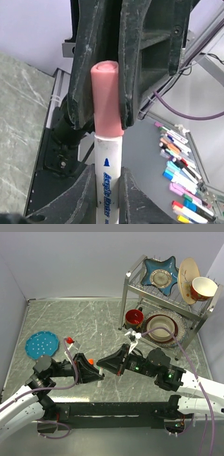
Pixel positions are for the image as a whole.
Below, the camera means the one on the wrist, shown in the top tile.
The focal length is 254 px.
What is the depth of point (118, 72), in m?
0.092
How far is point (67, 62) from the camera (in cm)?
75.9
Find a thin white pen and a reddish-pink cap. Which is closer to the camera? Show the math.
Thin white pen: at (107, 173), depth ~ 12.3 cm
Reddish-pink cap: at (107, 98), depth ~ 9.7 cm
Comparison: 9.7 < 12.3
Closer to the camera: reddish-pink cap
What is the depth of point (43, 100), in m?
0.632
